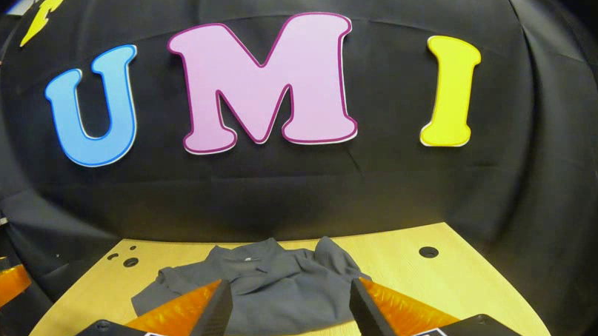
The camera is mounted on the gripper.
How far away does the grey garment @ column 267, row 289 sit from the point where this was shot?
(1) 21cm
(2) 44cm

2

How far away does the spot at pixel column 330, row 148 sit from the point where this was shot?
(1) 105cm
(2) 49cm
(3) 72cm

2

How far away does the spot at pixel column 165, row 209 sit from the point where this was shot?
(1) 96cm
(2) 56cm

2

